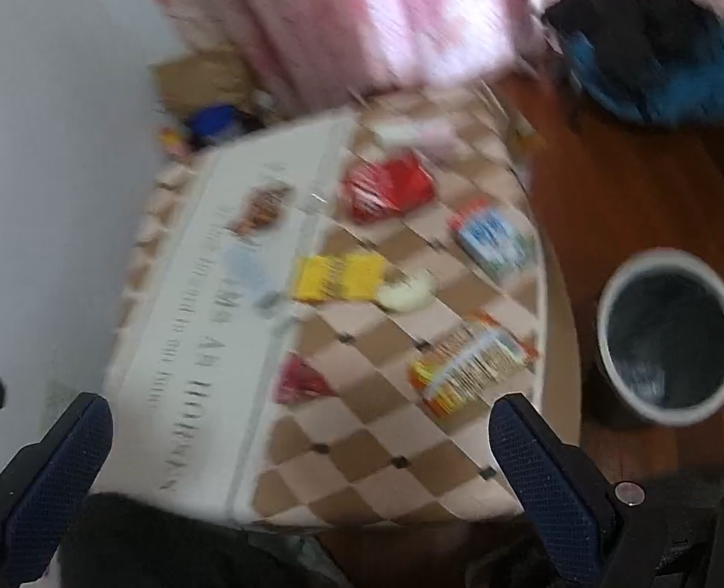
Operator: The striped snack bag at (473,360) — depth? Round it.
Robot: 17 in.
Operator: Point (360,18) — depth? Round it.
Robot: 42 in.
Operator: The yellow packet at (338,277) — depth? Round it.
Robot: 20 in.
